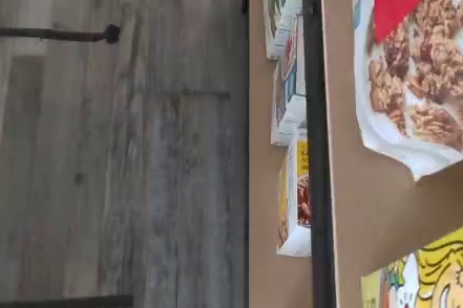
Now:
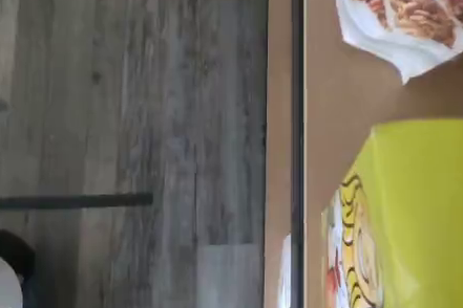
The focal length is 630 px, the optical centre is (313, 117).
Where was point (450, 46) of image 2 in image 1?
[460, 150]
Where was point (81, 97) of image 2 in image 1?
[64, 199]
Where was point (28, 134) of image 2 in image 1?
[9, 237]
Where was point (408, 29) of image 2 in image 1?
[424, 137]
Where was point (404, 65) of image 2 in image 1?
[416, 166]
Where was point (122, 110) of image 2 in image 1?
[104, 211]
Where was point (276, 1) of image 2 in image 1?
[257, 103]
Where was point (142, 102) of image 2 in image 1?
[124, 202]
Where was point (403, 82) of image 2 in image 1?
[415, 179]
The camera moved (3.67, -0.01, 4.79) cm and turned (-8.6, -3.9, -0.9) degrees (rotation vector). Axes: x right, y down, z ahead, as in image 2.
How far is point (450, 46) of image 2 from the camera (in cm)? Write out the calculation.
Match in image 1: (460, 150)
Lens distortion: small
Without the rotation = (460, 150) rotated by (8.6, 3.9, 0.9) degrees = (507, 58)
Disparity in x = 507 − 450 = 57 px
Pixels from centre = 507 − 313 = 194 px
Depth = (focal length × move right − pixels from centre × move ahead) ÷ disparity = (630 × 3.67 − 194 × 4.79) ÷ 57 = (2312.1 − 929.26) ÷ 57 = 1382.84 ÷ 57 = 24.3 cm
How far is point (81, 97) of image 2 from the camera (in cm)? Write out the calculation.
Match in image 1: (64, 199)
Lens distortion: small
Without the rotation = (64, 199) rotated by (8.6, 3.9, 0.9) degrees = (114, 100)
Disparity in x = 114 − 81 = 33 px
Pixels from centre = 114 − 313 = -199 px
Depth = (focal length × move right − pixels from centre × move ahead) ÷ disparity = (630 × 3.67 − (-199) × 4.79) ÷ 33 = (2312.1 − (-953.21)) ÷ 33 = 3265.31 ÷ 33 = 98.9 cm
